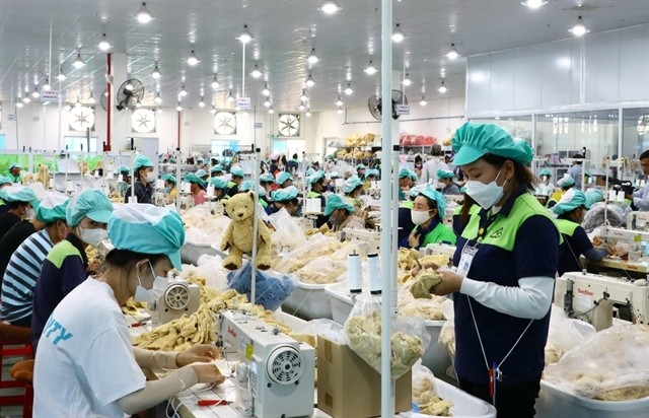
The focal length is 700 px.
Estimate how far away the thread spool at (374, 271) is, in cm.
203.5
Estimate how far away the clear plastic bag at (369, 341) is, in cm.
204.7
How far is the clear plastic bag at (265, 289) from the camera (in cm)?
384.2
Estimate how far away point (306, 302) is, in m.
4.55
